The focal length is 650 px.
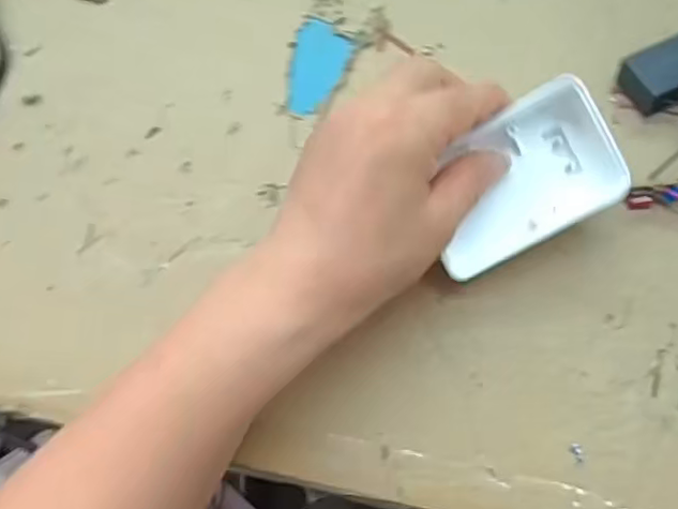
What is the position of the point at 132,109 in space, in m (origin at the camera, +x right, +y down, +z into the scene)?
(-0.102, -0.074, 0.367)

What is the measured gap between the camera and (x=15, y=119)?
37.5 cm

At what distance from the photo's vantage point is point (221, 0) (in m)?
0.39

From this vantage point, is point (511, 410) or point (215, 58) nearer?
point (511, 410)

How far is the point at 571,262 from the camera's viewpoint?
29.2 cm

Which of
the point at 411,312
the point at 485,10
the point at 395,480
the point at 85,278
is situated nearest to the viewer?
the point at 395,480

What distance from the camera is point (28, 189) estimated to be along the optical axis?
0.36 metres

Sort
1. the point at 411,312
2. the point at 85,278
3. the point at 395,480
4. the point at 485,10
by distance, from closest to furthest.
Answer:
the point at 395,480 → the point at 411,312 → the point at 85,278 → the point at 485,10

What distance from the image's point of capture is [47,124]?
372mm

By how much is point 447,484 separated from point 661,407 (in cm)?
10.0

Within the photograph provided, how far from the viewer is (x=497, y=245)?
282 millimetres

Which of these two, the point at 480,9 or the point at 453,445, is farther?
the point at 480,9

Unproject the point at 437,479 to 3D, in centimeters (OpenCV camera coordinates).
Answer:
(4.2, 9.5, 26.5)

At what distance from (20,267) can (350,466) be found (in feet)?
0.60

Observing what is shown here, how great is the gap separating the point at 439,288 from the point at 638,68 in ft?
0.50

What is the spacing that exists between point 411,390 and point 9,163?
0.769ft

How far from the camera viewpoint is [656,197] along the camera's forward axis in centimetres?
29.6

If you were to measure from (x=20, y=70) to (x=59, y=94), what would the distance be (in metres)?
0.03

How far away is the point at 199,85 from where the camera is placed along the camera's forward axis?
1.216 ft

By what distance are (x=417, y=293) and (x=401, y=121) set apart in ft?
0.30

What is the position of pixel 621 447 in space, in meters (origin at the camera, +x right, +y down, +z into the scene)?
(0.121, 0.083, 0.257)

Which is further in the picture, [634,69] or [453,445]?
[634,69]

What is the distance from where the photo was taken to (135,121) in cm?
36.4
